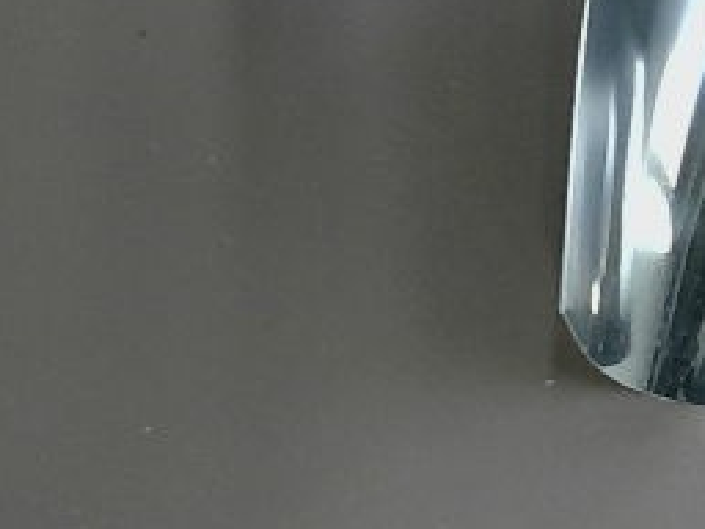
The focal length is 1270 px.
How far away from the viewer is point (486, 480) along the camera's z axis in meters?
0.307

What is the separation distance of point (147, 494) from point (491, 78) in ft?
0.432

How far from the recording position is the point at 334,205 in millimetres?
314

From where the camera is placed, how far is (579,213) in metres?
0.286

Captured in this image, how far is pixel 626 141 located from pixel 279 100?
86 millimetres

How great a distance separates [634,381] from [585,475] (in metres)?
0.027

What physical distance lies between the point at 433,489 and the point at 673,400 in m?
0.062

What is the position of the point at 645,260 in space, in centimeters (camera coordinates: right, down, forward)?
(6.8, -0.1, 29.2)

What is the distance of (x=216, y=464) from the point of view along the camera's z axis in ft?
1.019

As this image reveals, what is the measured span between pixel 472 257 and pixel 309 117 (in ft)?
0.173

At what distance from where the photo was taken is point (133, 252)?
1.035 ft

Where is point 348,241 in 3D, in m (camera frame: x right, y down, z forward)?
(-0.001, -0.006, 0.313)

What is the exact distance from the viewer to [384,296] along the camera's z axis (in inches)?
12.28

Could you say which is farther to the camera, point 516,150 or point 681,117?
point 516,150

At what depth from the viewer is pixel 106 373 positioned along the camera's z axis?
313 millimetres

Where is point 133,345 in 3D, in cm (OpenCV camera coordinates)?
(-5.3, 2.0, 31.4)

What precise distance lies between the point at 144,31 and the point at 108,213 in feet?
0.150

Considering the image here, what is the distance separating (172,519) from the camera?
0.310 m

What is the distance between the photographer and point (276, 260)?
12.35 inches
